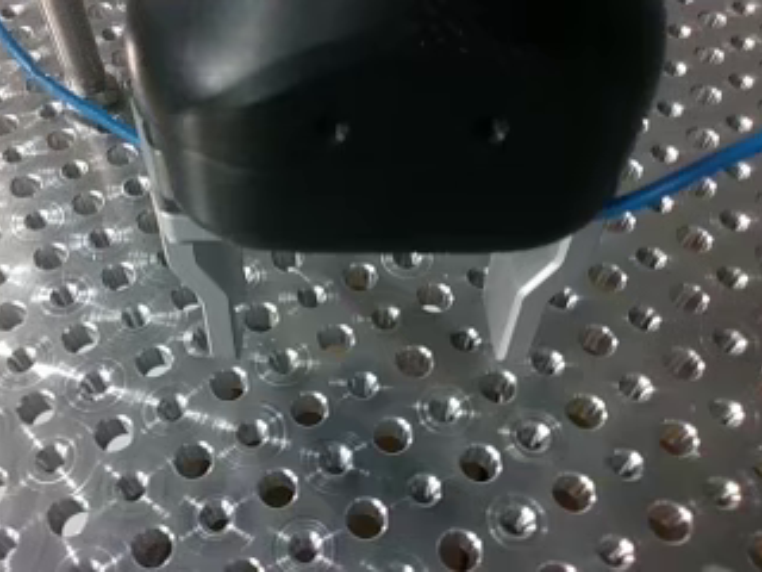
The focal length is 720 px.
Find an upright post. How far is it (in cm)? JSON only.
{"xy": [75, 56], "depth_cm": 20.9}
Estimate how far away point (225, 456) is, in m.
0.162
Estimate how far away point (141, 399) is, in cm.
17.1
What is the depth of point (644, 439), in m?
0.163
